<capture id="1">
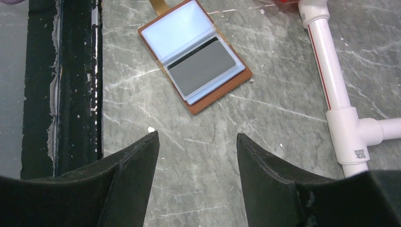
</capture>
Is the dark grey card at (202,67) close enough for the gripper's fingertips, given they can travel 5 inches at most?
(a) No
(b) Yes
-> (a) No
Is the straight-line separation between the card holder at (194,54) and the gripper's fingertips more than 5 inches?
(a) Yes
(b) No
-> (a) Yes
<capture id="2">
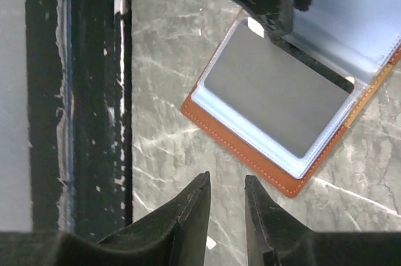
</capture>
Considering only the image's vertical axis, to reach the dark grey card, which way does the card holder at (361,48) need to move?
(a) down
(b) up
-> (a) down
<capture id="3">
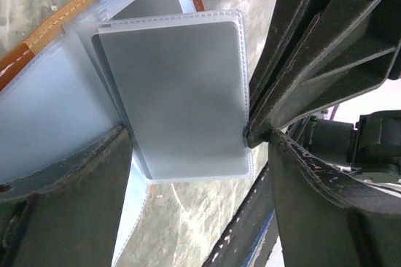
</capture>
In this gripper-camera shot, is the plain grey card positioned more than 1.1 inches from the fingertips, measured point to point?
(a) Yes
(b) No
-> (a) Yes
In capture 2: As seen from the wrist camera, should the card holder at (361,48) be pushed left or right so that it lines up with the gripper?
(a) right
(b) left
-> (b) left
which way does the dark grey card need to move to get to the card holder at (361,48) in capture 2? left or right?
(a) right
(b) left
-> (a) right
